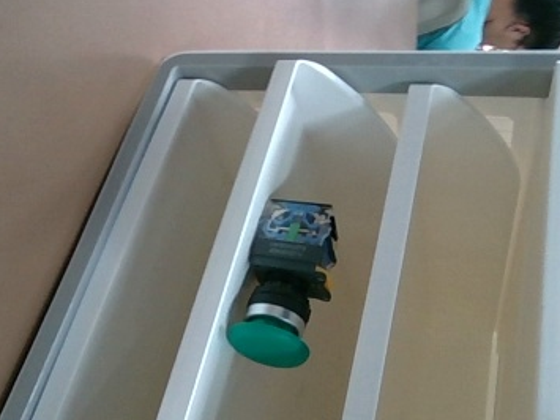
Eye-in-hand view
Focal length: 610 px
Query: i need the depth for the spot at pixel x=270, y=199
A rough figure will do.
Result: approx. 31 cm
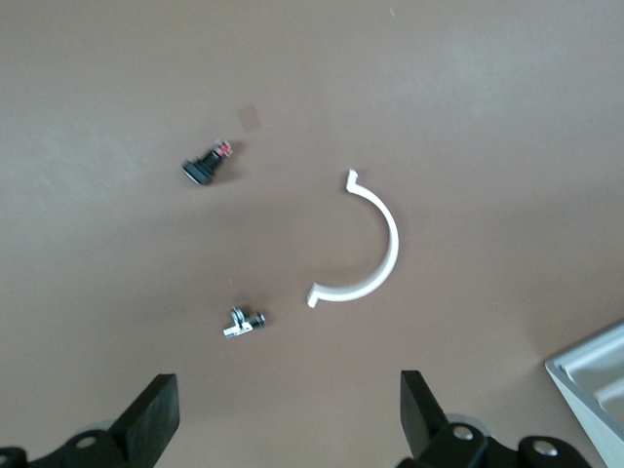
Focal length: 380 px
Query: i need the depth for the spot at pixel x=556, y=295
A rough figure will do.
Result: approx. 53 cm
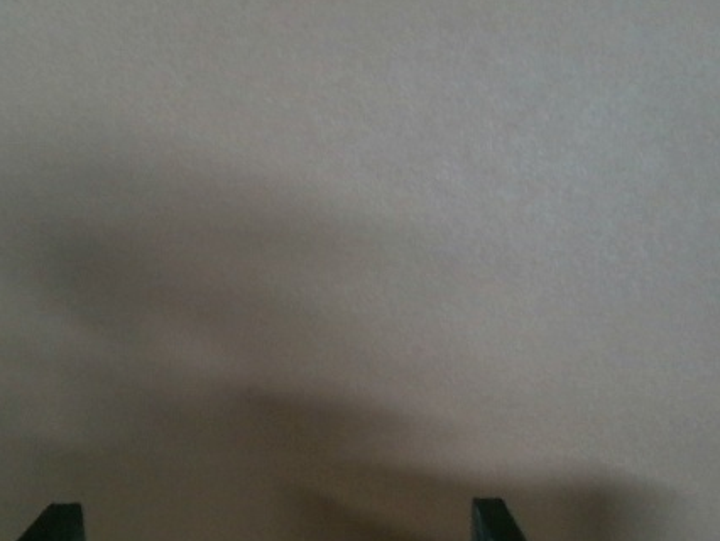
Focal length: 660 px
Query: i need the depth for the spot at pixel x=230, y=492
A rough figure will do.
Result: approx. 22 cm
